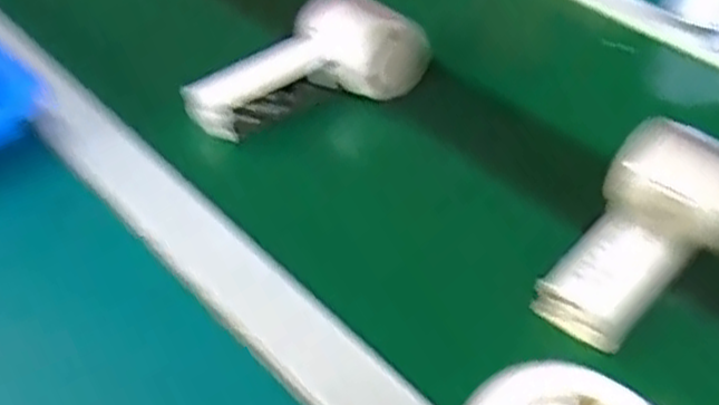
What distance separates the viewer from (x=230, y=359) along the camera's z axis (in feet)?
2.05

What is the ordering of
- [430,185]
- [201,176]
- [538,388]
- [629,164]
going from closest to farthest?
[538,388], [629,164], [201,176], [430,185]

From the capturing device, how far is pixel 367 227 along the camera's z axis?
651 millimetres

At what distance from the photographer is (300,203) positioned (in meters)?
0.61

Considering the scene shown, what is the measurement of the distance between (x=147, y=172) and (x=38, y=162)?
0.06 metres

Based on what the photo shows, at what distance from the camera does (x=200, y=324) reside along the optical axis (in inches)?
22.98

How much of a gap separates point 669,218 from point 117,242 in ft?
0.97

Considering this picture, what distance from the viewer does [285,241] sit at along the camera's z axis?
61.6cm

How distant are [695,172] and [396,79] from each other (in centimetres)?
20.8

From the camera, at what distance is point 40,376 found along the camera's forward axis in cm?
52.9

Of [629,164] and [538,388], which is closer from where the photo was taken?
[538,388]

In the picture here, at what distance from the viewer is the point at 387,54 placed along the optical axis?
584mm

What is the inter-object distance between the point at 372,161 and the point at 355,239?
61mm

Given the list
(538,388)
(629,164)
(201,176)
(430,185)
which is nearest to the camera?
(538,388)

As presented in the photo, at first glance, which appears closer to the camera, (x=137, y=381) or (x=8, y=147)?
(x=8, y=147)

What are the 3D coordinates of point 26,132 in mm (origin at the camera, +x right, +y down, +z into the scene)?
(-196, -41, 510)

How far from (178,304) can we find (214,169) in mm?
89

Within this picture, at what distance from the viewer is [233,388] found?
2.098ft

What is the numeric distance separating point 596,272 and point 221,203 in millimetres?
246

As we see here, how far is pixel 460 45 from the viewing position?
103.2 centimetres

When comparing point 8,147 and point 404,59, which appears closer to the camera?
point 8,147

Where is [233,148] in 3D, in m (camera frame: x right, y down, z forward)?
(-0.081, -0.034, 0.559)

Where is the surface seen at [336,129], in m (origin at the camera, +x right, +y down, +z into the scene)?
(-0.016, -0.050, 0.601)
